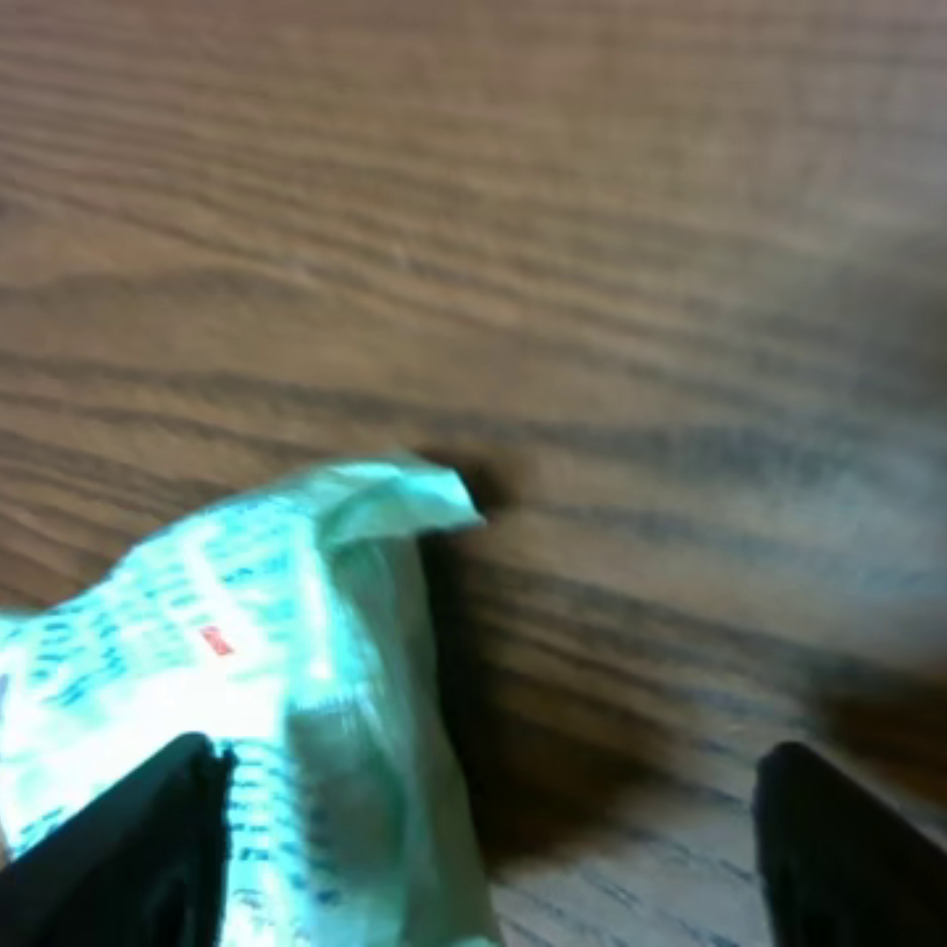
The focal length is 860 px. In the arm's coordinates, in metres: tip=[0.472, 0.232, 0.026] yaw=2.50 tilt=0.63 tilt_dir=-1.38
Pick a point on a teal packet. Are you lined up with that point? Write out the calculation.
Teal packet: at (285, 690)
Going straight down, the gripper lands at: (609, 713)
Error right in the picture ≈ -0.026 m
Error up in the picture ≈ 0.009 m
Picture right, in the arm's axes = (cos(yaw), sin(yaw)) = (cos(2.50), sin(2.50)) = (-0.801, 0.598)
Picture up, in the arm's axes = (-sin(yaw), cos(yaw)) = (-0.598, -0.801)
Move = error right · picture right + error up · picture up = -0.026 · (-0.801, 0.598) + 0.009 · (-0.598, -0.801) = (0.015, -0.023) m
Goal = tip + move = (0.472, 0.232) + (0.015, -0.023) = (0.487, 0.209) m
Distance to move = √(0.015² + (-0.023)²) = 0.027 m
Lined up (within 0.02 m)? 0.027 ≥ 0.02, so no
